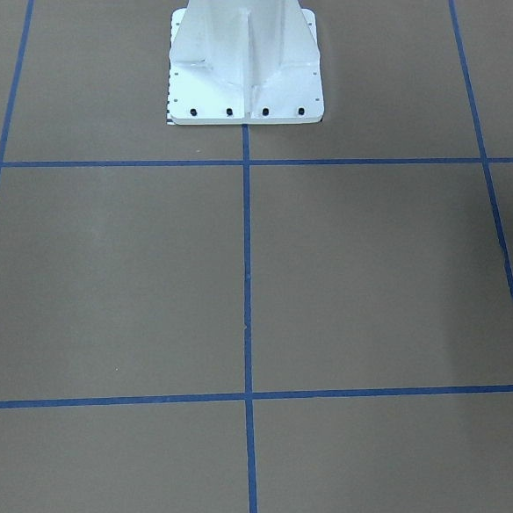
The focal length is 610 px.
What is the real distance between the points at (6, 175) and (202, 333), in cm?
42.0
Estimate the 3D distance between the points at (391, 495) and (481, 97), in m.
0.718
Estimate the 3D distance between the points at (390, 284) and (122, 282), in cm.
40.0
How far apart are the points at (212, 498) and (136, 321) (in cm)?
27.6
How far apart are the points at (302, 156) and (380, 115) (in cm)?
17.1
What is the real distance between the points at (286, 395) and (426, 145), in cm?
50.5
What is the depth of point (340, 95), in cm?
106.6
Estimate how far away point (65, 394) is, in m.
0.820
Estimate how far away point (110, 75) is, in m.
1.060
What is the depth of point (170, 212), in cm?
95.6
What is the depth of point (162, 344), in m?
0.860
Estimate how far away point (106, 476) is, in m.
0.782
